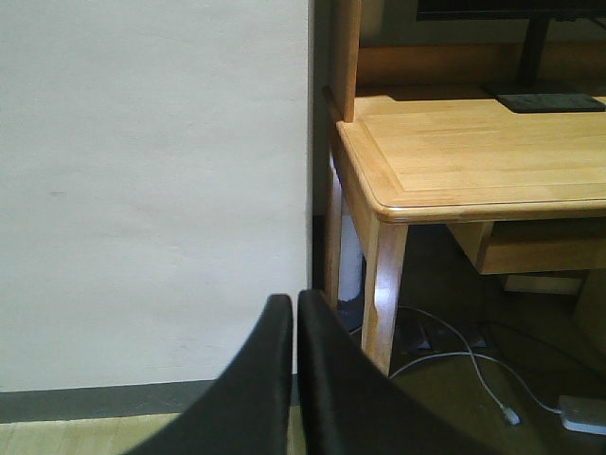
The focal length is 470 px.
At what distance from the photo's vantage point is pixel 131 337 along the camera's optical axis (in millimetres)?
1021

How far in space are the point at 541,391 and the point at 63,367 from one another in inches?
45.94

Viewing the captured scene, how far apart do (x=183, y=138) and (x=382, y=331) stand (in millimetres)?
451

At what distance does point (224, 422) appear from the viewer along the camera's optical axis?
0.216ft

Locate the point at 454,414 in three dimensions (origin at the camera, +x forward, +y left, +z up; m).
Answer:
(1.168, -0.399, -0.509)

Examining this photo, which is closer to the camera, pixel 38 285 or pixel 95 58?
pixel 95 58

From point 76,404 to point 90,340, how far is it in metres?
0.21

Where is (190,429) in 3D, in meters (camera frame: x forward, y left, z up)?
(0.064, 0.014, -0.030)

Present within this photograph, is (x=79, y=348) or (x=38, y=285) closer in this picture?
(x=38, y=285)

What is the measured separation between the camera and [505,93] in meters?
0.92

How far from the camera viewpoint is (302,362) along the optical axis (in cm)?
10.3

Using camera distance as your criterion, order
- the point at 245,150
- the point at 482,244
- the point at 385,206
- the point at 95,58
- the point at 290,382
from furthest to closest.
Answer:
1. the point at 245,150
2. the point at 95,58
3. the point at 482,244
4. the point at 385,206
5. the point at 290,382

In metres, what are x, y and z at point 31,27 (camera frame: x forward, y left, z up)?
(0.696, 0.384, 0.265)

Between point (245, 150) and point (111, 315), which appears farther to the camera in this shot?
point (111, 315)

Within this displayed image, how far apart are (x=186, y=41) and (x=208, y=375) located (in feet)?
2.46

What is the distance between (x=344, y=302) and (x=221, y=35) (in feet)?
2.87

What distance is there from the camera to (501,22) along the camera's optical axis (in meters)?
1.00

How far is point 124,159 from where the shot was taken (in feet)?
2.67

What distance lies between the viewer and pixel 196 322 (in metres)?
1.01

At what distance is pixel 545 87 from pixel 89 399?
47.31 inches

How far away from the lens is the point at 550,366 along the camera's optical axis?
1292mm

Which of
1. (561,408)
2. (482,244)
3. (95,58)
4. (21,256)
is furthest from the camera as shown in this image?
(561,408)

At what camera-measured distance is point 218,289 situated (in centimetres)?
97.4
